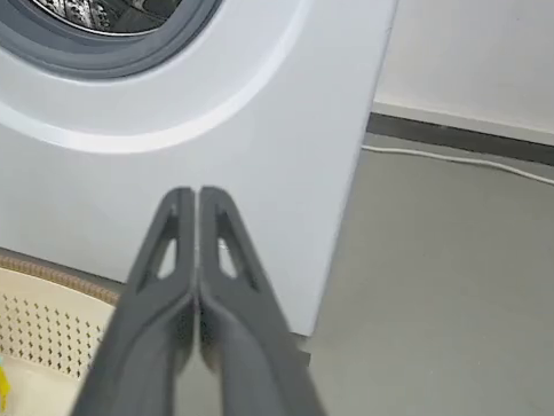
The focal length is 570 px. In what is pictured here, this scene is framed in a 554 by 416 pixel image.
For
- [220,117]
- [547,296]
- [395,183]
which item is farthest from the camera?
[395,183]

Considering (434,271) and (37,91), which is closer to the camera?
(37,91)

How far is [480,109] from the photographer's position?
106.5cm

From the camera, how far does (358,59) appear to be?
0.47 meters

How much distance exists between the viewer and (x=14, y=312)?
0.60 meters

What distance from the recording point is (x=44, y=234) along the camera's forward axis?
696mm

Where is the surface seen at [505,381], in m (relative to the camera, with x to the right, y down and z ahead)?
(0.271, 0.206, 0.738)

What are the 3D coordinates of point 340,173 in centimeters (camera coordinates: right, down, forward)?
(5.8, -3.3, 54.4)

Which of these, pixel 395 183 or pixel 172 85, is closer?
pixel 172 85

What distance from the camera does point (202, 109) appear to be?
0.55 meters

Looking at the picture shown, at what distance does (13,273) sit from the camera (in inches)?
22.37

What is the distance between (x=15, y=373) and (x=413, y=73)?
81.5 centimetres

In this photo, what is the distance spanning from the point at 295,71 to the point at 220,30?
0.263ft

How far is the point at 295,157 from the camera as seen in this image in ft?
1.78

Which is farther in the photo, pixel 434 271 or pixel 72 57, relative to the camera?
pixel 434 271

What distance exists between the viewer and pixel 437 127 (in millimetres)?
1099

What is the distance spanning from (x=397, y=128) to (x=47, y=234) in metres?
0.70

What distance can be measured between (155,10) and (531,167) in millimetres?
730

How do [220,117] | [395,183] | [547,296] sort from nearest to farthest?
1. [220,117]
2. [547,296]
3. [395,183]

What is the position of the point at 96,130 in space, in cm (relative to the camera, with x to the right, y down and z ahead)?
(-19.6, -8.6, 59.2)

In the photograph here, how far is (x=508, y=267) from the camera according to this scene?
892 mm

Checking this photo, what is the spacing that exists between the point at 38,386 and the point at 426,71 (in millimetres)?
814

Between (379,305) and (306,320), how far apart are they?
157mm
